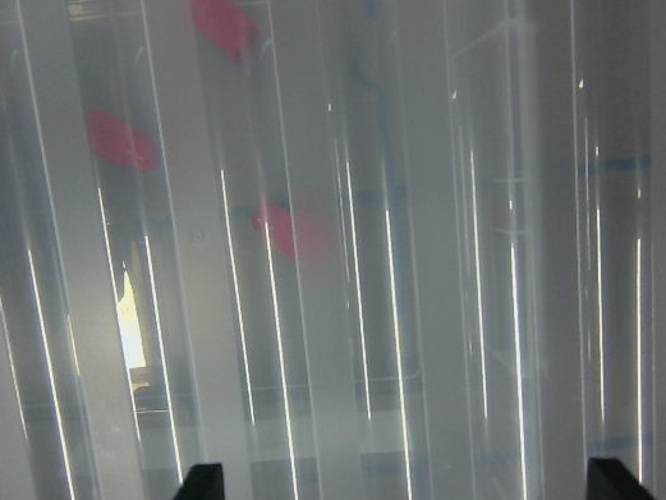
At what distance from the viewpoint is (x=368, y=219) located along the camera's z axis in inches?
11.95

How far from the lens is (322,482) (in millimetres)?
328

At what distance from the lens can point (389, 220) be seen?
303 mm

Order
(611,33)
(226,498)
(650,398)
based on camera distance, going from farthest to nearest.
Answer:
(226,498) → (650,398) → (611,33)

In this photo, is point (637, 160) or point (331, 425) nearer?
point (637, 160)

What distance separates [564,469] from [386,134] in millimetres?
205

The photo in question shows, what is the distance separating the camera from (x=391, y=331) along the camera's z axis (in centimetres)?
31.2

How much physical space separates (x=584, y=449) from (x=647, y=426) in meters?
0.036

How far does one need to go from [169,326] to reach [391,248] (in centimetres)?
12.4

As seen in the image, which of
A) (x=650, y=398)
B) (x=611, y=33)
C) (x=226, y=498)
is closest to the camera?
(x=611, y=33)

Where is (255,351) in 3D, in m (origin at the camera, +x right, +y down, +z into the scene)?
(-0.041, 0.054, 0.316)

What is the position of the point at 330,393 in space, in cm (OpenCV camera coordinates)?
(-0.1, 7.7, 31.9)

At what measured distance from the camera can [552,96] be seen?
0.953 ft

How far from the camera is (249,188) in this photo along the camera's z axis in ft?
0.994

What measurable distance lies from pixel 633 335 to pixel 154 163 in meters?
0.263

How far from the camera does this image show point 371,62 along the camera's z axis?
29.2 cm

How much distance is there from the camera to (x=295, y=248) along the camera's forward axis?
0.307 metres

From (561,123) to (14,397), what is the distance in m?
0.322

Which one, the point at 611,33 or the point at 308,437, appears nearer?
the point at 611,33

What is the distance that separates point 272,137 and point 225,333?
105 millimetres

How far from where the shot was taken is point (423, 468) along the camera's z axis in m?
0.324

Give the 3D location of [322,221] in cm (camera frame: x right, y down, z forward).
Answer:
(-0.5, -1.4, 30.5)

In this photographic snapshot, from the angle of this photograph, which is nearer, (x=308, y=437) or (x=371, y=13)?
(x=371, y=13)
